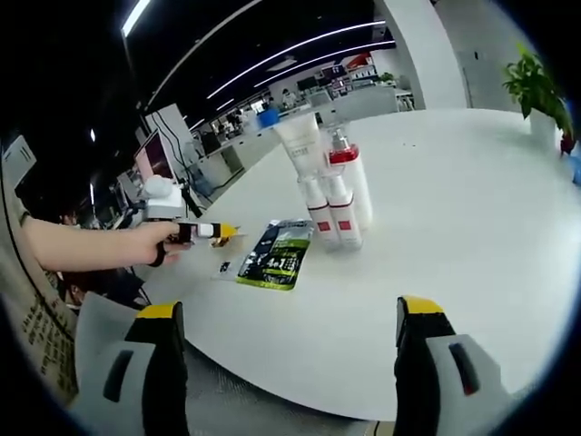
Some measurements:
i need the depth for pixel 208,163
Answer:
approx. 3.35 meters
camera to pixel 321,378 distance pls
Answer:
approx. 0.14 meters
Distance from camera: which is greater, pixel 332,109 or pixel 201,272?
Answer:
pixel 332,109
